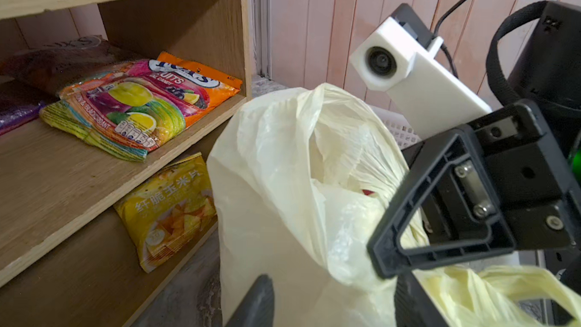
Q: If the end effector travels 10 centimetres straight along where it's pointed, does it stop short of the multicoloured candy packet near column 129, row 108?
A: yes
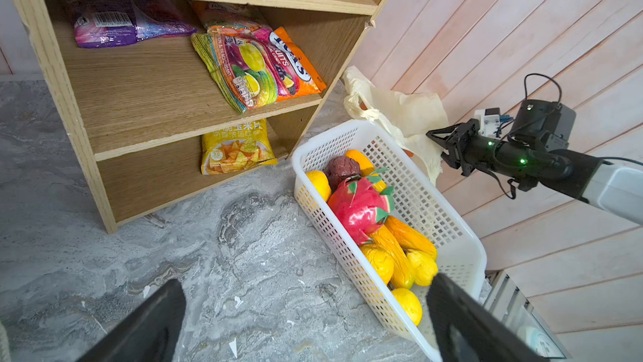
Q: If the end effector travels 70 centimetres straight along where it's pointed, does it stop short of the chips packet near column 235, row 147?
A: no
